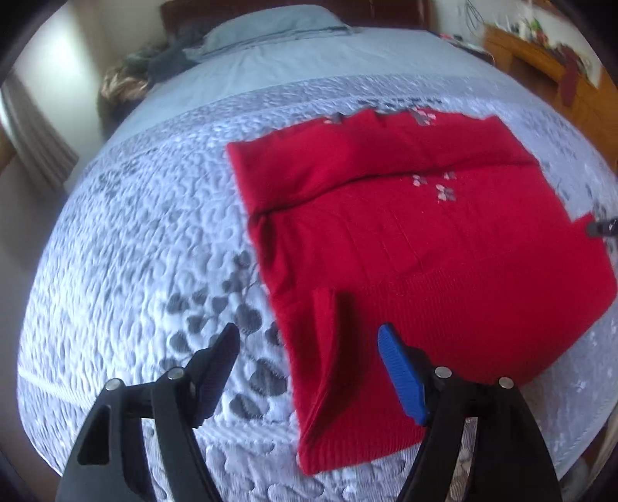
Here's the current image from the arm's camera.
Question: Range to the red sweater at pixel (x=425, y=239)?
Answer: About 19.8 centimeters.

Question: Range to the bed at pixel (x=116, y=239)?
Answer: About 25.6 centimeters.

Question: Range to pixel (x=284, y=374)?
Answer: About 15.5 centimeters.

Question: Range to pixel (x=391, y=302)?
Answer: About 17.2 centimeters.

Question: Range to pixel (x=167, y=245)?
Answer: About 23.6 centimeters.

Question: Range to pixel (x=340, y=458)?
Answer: About 11.5 centimeters.

